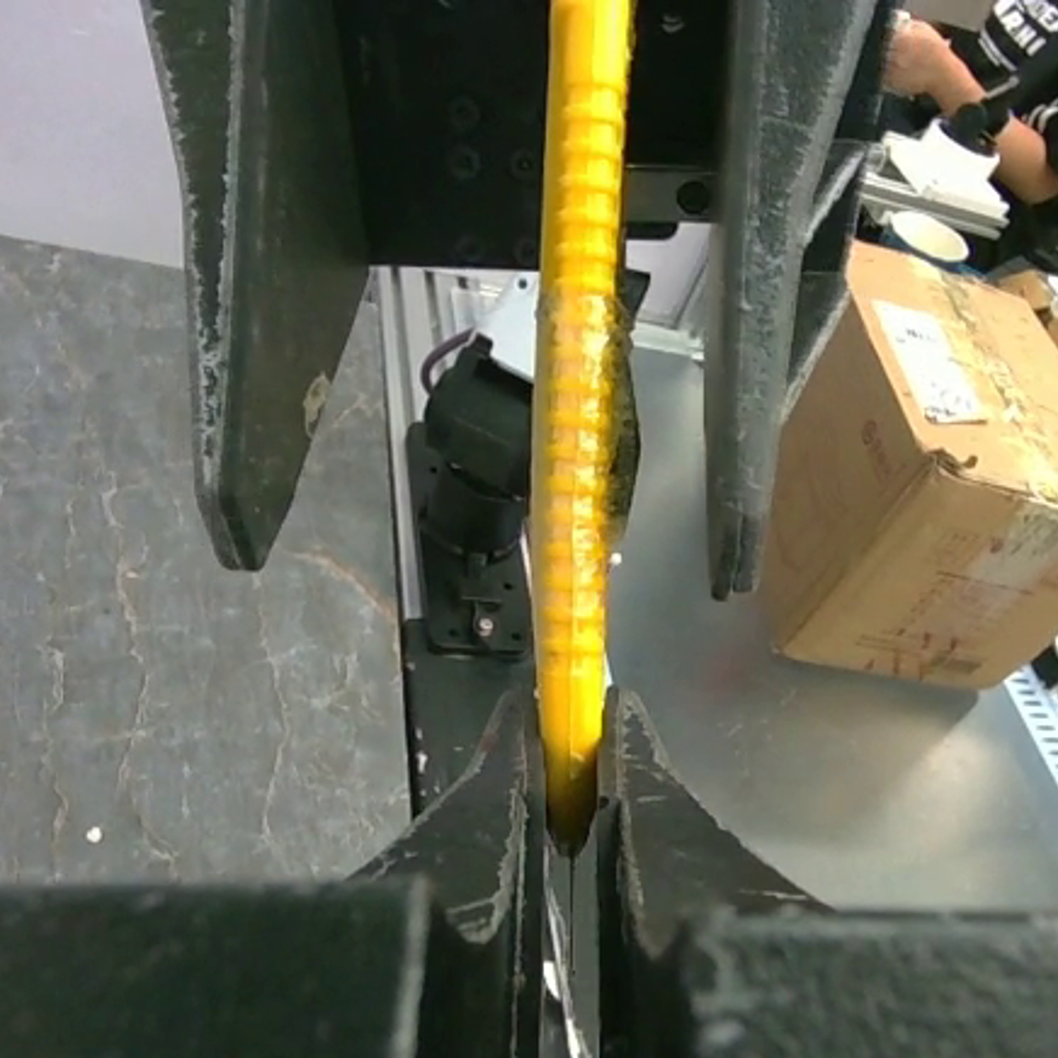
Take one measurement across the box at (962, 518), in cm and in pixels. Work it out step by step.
Physical span ≈ 29.1 cm
Edges: (906, 675), (1035, 319)
Apparent span = √((1035 - 906)² + (675 - 319)²) = 379 px
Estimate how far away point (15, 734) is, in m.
0.46
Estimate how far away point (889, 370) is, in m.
0.59
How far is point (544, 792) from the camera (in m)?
0.12
